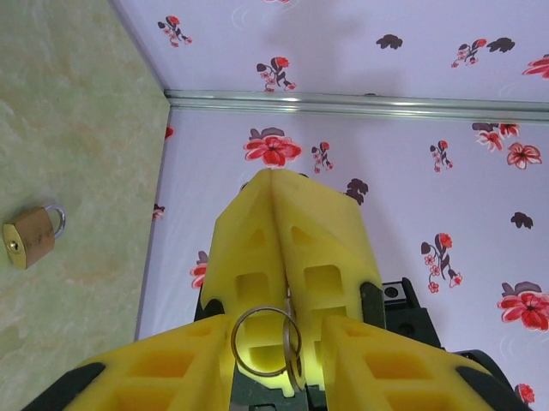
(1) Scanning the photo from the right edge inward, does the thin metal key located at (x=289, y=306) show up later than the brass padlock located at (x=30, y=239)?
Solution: no
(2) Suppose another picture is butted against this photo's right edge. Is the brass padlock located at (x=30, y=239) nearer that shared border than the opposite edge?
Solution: no
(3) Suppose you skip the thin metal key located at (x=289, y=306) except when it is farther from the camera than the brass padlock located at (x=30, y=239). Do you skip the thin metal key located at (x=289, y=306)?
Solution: yes
